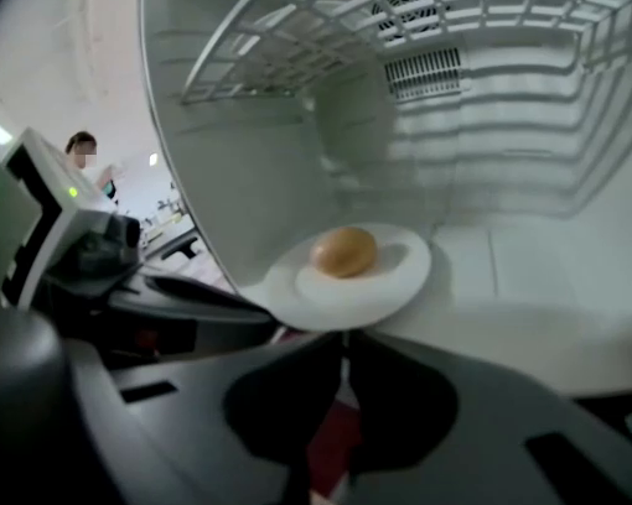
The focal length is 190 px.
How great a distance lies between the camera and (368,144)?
222 millimetres

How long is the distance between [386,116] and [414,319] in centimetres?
23.0

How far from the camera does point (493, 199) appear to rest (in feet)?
0.514

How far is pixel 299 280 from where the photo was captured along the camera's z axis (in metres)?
0.182

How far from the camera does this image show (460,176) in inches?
6.75

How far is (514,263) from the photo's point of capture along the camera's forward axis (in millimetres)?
101

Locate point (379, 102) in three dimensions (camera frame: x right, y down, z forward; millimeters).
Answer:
(74, -187, 182)

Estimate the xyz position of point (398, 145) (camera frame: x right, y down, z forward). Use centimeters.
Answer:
(10.1, -13.6, 20.0)

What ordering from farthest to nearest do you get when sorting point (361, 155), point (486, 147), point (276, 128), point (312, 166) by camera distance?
point (312, 166) > point (361, 155) > point (276, 128) > point (486, 147)

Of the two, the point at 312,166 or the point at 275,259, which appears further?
the point at 312,166

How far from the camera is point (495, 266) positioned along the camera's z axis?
4.29 inches

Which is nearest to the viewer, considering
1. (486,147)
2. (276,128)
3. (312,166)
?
(486,147)

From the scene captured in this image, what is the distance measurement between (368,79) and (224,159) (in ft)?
0.644

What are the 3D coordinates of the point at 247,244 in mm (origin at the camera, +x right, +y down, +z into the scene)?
(-79, -9, 213)

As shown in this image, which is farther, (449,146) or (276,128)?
(276,128)

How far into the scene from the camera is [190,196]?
16.2cm

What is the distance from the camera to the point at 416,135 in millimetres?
179

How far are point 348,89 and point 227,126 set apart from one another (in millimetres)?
161

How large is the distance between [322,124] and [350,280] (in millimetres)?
233

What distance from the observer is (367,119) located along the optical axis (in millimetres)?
204

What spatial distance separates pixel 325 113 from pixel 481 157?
217 mm

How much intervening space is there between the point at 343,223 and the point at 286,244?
0.086 meters
